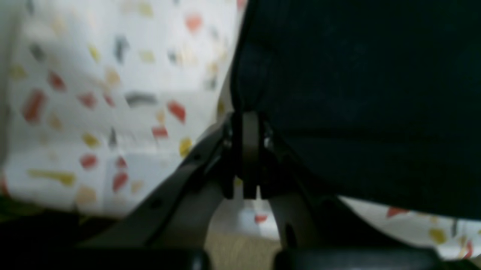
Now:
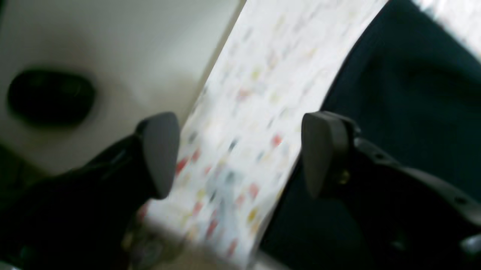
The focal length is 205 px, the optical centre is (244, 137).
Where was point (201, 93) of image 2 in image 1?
out of view
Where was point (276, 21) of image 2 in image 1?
out of view
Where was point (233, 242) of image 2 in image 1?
hidden
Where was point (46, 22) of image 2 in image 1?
out of view
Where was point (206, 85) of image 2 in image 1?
out of view
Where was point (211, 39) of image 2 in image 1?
out of view
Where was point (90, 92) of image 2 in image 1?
out of view
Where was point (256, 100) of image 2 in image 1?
out of view
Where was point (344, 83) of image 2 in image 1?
out of view
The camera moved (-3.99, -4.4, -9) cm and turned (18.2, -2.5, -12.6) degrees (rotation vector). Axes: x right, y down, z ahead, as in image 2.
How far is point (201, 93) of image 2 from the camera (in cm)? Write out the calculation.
Same point in image 1: out of view, so can't triangulate
Estimated depth ≈ 24.3 cm
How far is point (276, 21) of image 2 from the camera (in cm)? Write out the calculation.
Same point in image 1: out of view, so can't triangulate
Estimated depth ≈ 26.9 cm
